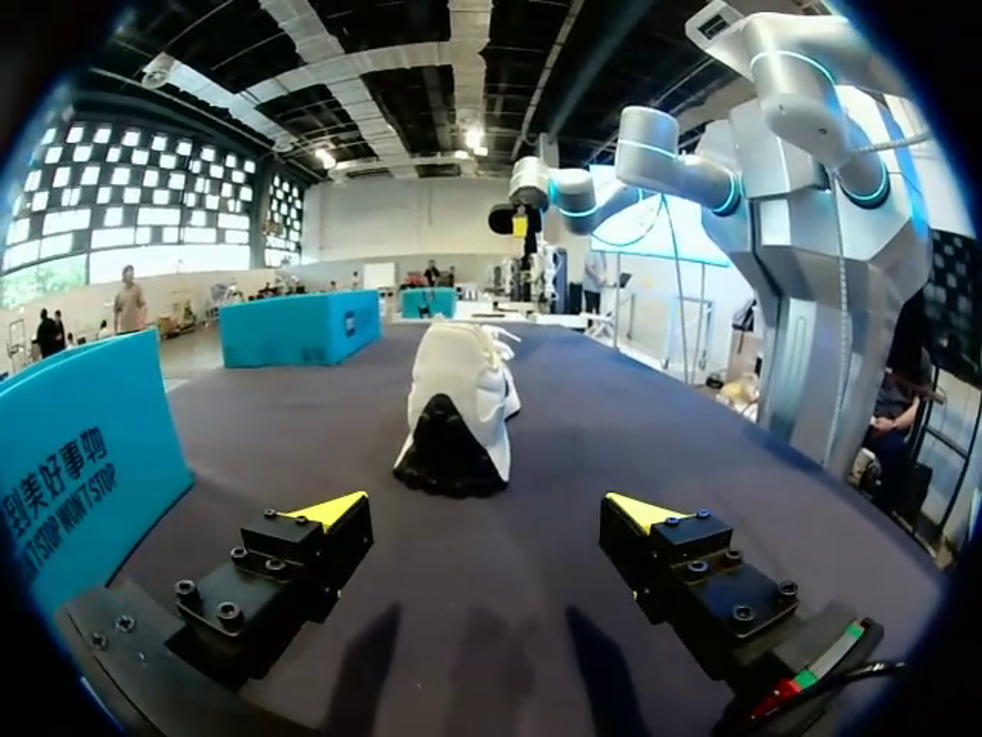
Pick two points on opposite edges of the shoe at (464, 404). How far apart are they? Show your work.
Actual span ≈ 12.5 cm
Edge pixels: (447, 493), (480, 326)
Span in the image = √((480 - 447)² + (493 - 326)²) = 170 px
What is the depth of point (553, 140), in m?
4.740
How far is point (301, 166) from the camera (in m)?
5.312
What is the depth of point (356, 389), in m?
0.451
